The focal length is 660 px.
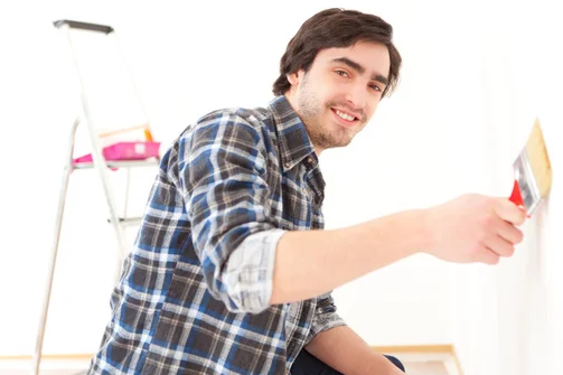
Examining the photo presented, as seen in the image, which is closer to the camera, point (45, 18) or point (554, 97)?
point (554, 97)

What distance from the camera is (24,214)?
2.78m

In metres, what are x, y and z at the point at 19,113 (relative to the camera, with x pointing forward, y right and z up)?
(2.76, -1.10, 0.31)

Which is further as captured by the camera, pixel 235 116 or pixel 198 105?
pixel 198 105

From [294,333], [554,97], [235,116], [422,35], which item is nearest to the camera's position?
[554,97]

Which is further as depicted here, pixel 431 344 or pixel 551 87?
pixel 431 344

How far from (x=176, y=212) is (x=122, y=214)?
5.58 ft

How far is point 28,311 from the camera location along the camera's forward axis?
2807mm

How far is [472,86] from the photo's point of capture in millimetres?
1718

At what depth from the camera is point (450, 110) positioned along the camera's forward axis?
7.82ft

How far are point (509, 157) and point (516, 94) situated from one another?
148 millimetres

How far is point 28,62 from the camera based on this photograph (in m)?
2.75

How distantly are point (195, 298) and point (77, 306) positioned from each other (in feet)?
6.12

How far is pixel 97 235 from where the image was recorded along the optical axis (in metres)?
2.77

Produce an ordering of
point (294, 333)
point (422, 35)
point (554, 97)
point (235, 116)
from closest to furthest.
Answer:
1. point (554, 97)
2. point (235, 116)
3. point (294, 333)
4. point (422, 35)

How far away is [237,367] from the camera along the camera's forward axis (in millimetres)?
1082

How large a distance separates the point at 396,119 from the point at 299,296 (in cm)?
188

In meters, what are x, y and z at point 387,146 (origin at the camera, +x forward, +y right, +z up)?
(2.62, 0.42, 0.17)

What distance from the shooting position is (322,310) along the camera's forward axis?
4.91ft

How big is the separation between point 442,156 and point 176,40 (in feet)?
3.87

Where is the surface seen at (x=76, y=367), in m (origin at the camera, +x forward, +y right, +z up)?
(2.76, -0.86, -0.76)

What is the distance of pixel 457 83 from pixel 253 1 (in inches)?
37.7

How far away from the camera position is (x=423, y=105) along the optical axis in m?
2.59
